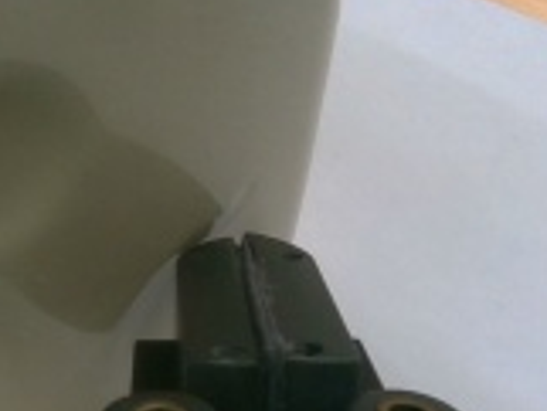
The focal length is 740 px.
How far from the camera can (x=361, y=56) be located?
0.211 meters

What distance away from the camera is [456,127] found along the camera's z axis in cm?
19.7

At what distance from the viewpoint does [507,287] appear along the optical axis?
0.166 m

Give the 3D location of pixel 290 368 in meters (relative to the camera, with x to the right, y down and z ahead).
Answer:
(0.002, 0.017, 0.077)

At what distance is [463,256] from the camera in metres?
0.170

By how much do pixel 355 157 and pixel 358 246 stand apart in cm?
2.7

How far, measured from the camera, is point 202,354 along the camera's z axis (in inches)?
3.06

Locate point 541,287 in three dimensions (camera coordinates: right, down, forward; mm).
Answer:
(57, 18, 167)

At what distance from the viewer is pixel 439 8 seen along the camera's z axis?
22.8 centimetres

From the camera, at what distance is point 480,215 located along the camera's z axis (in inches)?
7.01

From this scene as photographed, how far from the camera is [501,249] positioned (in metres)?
0.172

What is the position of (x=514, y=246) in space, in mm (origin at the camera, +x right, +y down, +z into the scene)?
(53, 9, 174)

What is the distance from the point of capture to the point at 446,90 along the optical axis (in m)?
0.205
